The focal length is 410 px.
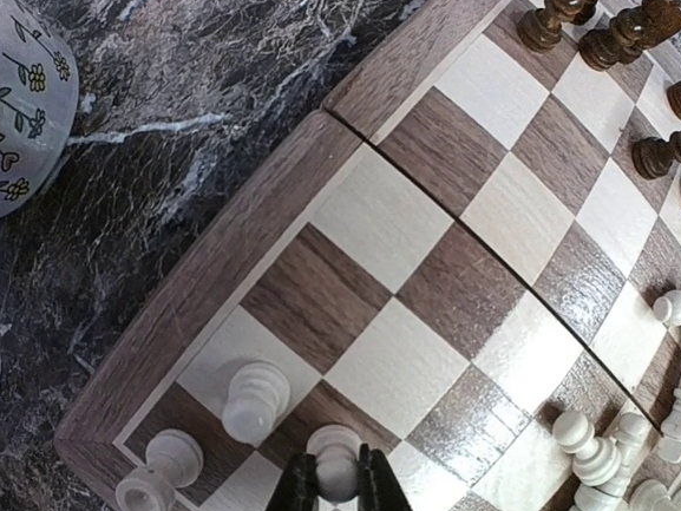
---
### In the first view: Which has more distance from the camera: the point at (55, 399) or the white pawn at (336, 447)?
The point at (55, 399)

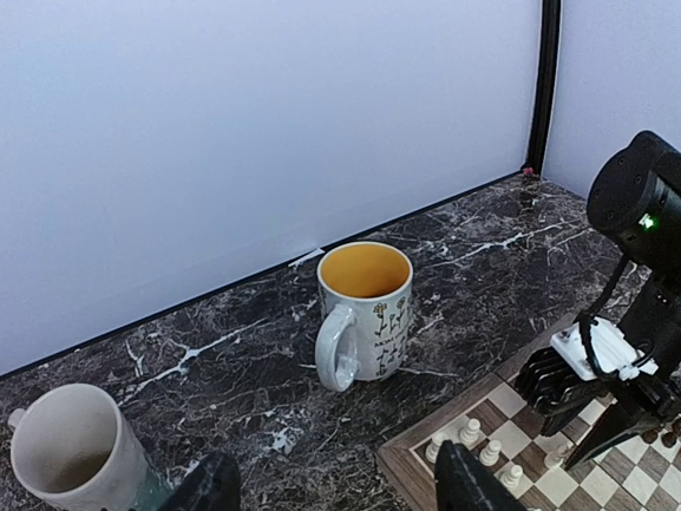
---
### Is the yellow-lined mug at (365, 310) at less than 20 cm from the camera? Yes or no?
No

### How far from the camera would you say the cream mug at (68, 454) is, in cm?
23.9 cm

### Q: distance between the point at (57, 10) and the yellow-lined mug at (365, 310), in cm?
42.9 cm

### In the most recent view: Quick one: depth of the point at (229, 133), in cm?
46.6 cm

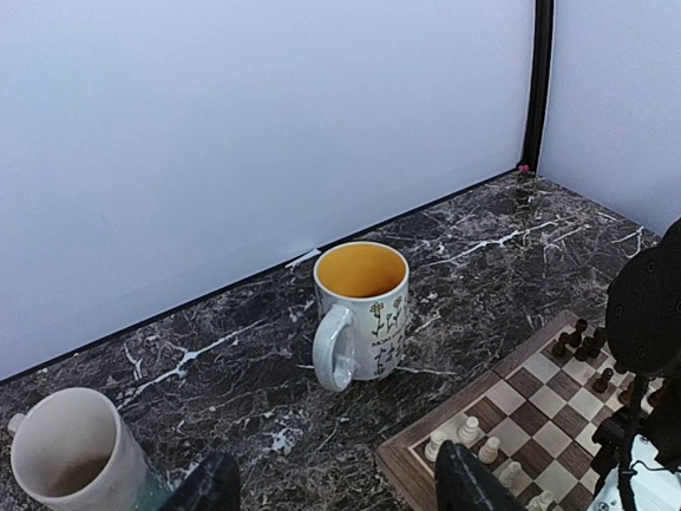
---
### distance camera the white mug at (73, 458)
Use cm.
24.1 cm

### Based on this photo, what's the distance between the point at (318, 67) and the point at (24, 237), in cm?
42.3 cm

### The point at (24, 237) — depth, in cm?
37.1 cm

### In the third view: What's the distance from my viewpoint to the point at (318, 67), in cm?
49.0 cm

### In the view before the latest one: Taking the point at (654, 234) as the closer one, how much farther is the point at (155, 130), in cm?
23.5 cm

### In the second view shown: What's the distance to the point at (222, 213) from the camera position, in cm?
51.2 cm

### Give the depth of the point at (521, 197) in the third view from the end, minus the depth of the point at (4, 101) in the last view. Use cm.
-18.2 cm

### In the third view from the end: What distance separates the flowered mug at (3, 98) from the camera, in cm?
8.4 cm

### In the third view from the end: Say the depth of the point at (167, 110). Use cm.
13.5 cm

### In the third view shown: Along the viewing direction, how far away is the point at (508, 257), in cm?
56.1 cm

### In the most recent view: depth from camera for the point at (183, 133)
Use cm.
43.6 cm

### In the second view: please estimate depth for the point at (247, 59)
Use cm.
43.2 cm

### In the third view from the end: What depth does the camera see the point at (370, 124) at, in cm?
11.2 cm

